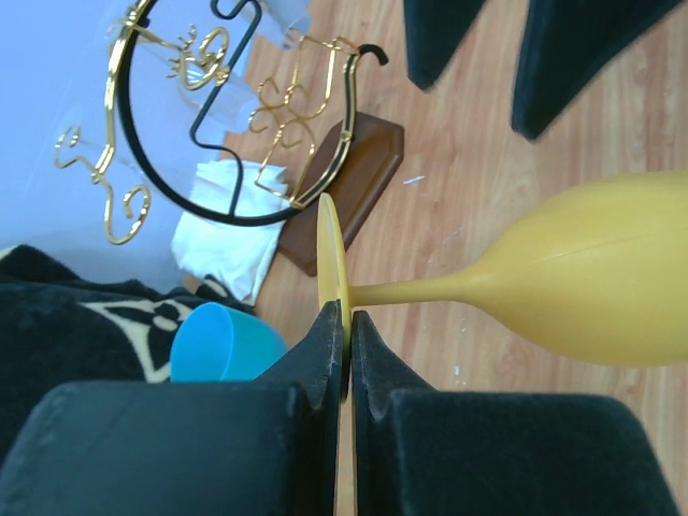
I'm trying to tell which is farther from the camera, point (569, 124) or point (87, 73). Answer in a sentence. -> That's point (87, 73).
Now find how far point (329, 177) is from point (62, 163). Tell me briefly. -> About 283 millimetres apart.
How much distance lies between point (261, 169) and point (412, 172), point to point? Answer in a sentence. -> It's about 222 millimetres.
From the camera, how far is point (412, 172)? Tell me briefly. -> Roughly 492 millimetres.
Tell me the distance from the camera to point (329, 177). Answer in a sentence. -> I'd say 525 millimetres.
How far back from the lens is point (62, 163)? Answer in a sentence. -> Point (62, 163) sits about 413 millimetres away.
